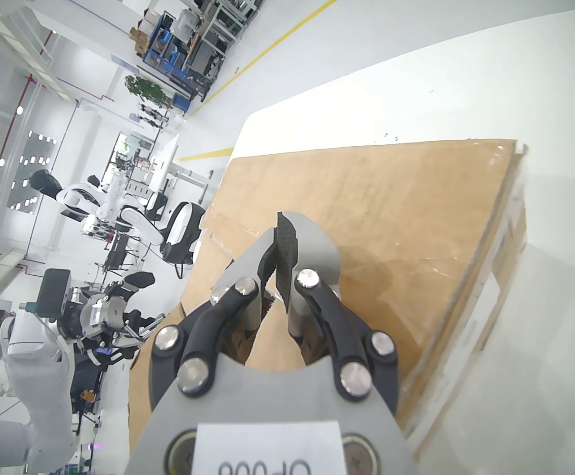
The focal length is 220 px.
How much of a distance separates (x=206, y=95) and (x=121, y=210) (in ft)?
11.977

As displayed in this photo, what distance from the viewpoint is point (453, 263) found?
80 mm

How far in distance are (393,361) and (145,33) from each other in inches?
239.23

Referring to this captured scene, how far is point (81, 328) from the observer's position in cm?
33.8

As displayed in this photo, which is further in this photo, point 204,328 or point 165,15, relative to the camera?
point 165,15

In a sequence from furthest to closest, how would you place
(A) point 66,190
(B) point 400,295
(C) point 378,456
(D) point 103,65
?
(D) point 103,65 > (A) point 66,190 > (B) point 400,295 > (C) point 378,456

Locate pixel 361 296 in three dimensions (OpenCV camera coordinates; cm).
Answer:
(4.0, 3.3, 10.5)

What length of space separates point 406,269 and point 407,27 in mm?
1584

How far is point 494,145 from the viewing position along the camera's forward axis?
8.0cm

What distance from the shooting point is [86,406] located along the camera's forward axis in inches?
128.33

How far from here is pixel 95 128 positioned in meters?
5.302

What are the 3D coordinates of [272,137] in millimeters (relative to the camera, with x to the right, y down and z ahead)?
(-24, -261, 606)

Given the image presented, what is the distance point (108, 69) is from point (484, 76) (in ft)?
24.742

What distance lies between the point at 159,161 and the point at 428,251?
2.684m

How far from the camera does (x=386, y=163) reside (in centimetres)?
11.8

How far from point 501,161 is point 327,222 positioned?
8.6 centimetres

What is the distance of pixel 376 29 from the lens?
1.222 meters

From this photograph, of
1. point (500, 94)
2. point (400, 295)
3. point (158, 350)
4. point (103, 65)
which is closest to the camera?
point (158, 350)

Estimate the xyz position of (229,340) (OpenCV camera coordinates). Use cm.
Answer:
(-1.8, 3.8, 7.4)

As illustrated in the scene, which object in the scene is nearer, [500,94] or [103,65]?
[500,94]

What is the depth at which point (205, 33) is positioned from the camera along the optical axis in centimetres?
375.7

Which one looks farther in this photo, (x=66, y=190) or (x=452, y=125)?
(x=66, y=190)

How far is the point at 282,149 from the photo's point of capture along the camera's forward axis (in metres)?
0.540
